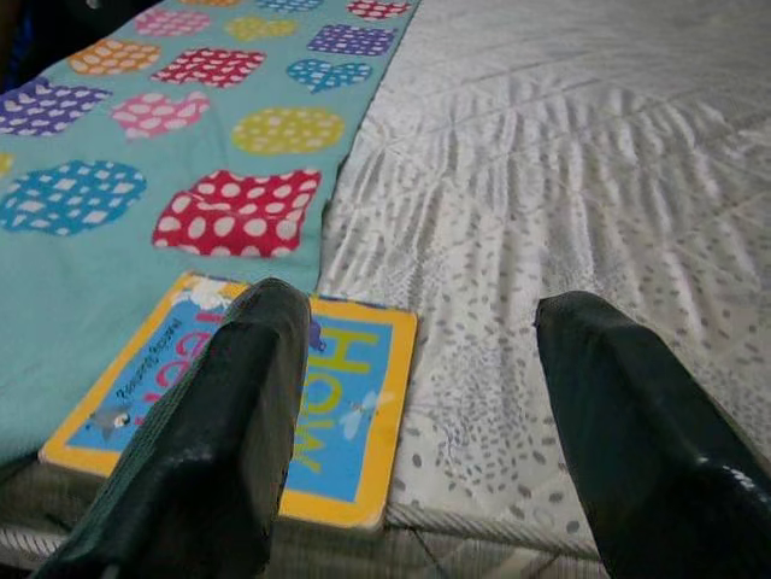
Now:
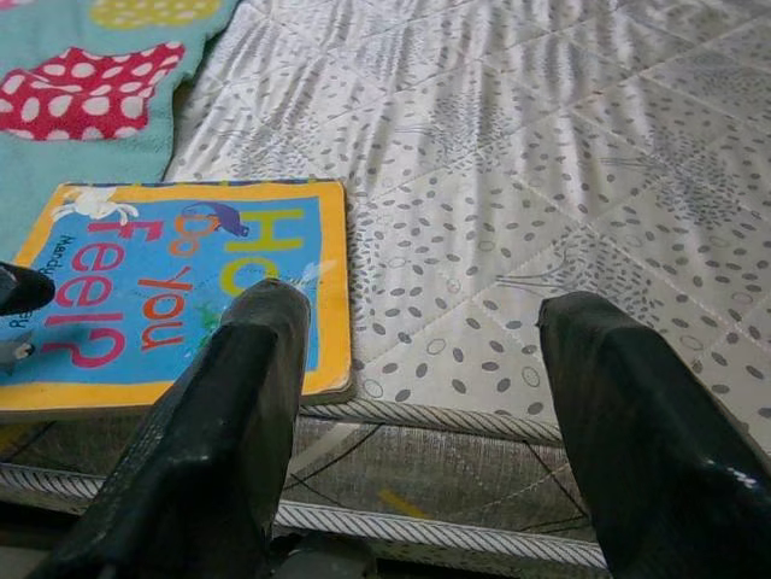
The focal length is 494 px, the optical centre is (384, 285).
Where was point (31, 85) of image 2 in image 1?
[197, 206]
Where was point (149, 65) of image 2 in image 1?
[288, 188]
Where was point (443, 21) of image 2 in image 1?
[541, 154]
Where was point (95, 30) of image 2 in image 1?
[238, 154]
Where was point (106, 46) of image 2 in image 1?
[248, 168]
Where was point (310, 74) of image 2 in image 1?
[430, 200]
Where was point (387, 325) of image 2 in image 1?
[544, 453]
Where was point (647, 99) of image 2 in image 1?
[744, 237]
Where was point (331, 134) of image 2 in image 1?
[459, 260]
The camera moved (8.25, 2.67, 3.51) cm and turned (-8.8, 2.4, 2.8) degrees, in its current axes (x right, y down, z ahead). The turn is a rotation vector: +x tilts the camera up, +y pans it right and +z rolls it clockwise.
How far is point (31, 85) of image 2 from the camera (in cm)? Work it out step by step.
Same point in image 1: (197, 206)
Lens distortion: small
With the camera's turn undone = (197, 206) rotated by (8.8, -2.4, -2.8) degrees = (160, 134)
Parallax in x = 160 - 31 = 129 px
Pixels from centre = 160 - 384 = -224 px
Depth = (focal length · move right - pixels from centre · move ahead) / parallax = (494 · 8.25 - (-224) · 3.51) / 129 = (4075.5 - (-786.24)) / 129 = 4861.74 / 129 = 37.7 cm
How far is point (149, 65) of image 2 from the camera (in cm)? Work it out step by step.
Same point in image 1: (288, 188)
Lens distortion: small
With the camera's turn undone = (288, 188) rotated by (8.8, -2.4, -2.8) degrees = (255, 110)
Parallax in x = 255 - 149 = 106 px
Pixels from centre = 255 - 384 = -129 px
Depth = (focal length · move right - pixels from centre · move ahead) / parallax = (494 · 8.25 - (-129) · 3.51) / 106 = (4075.5 - (-452.79)) / 106 = 4528.29 / 106 = 42.7 cm
